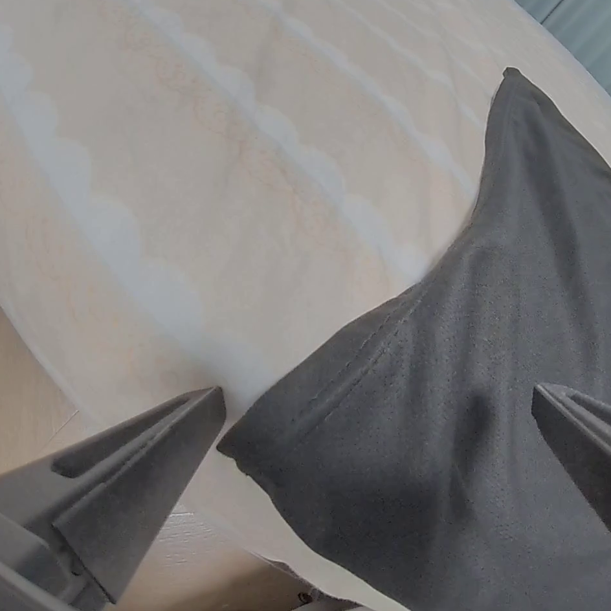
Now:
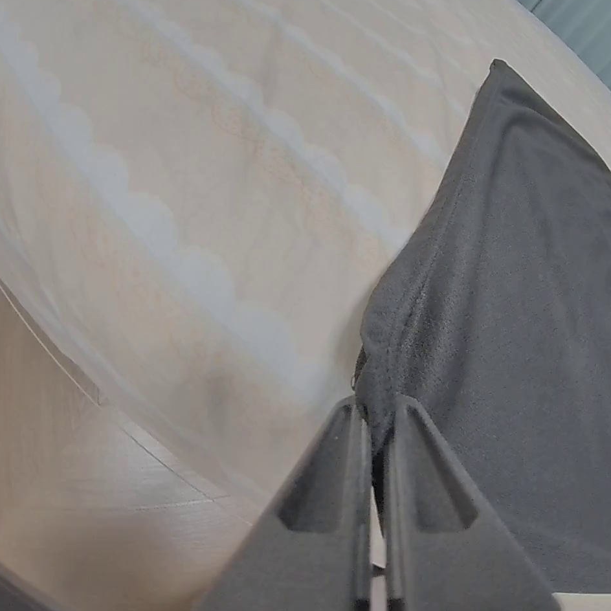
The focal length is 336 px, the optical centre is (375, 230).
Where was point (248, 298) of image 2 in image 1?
[220, 326]
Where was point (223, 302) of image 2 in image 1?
[191, 330]
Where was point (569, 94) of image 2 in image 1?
[581, 107]
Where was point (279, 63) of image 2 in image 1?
[277, 56]
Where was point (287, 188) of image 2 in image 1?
[275, 195]
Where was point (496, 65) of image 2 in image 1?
[509, 73]
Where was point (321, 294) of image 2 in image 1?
[309, 324]
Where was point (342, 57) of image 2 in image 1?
[346, 54]
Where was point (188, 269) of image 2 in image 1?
[152, 288]
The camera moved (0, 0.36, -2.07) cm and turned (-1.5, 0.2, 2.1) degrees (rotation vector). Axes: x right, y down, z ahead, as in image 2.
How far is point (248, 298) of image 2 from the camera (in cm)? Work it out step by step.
Same point in image 1: (220, 326)
Lens distortion: too large to triangulate
Estimated depth ≈ 11.3 cm
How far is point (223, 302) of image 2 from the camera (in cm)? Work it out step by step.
Same point in image 1: (191, 330)
Lens distortion: too large to triangulate
Estimated depth ≈ 10.9 cm
